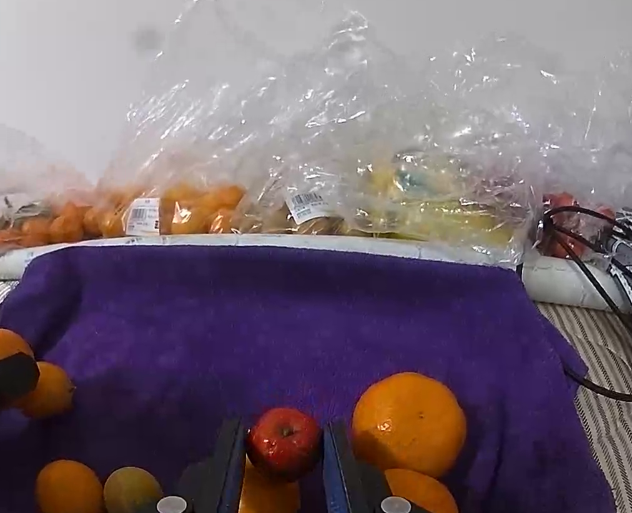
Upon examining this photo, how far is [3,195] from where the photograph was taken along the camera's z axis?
1.056 ft

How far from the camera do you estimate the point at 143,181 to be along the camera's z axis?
1.199ft

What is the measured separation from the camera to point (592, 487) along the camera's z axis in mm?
86

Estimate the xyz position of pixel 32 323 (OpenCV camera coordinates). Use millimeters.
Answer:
(-195, 37, 211)

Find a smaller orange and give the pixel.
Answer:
[427, 498]

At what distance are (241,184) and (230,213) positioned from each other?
0.038 meters

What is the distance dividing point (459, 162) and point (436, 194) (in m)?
0.037

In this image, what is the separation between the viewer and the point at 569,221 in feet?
0.796

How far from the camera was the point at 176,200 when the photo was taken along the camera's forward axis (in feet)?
1.071

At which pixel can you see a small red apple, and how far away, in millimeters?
[283,442], 101 millimeters

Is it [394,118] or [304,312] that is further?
[394,118]

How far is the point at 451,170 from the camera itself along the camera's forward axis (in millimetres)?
256

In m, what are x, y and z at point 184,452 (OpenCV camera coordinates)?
(-0.058, 0.085, 0.147)

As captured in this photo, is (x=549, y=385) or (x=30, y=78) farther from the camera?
(x=30, y=78)

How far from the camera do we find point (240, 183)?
1.138 feet

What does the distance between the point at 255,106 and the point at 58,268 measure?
0.716 feet

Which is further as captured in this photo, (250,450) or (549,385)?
(549,385)

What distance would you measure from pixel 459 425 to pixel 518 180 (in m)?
0.167

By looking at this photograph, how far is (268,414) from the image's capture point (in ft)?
0.361
